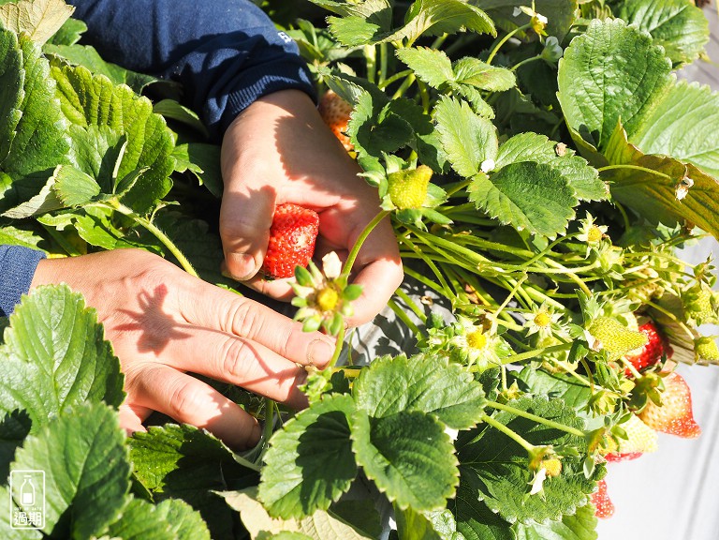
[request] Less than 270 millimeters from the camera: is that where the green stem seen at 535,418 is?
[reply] no
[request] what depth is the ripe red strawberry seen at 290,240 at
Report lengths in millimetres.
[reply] 533 millimeters
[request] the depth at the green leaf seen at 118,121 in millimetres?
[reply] 519 millimeters
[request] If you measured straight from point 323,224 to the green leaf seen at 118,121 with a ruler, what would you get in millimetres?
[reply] 133 millimeters
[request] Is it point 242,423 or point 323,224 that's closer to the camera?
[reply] point 242,423
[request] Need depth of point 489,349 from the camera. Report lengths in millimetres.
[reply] 478 millimeters
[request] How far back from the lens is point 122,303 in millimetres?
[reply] 508 millimeters
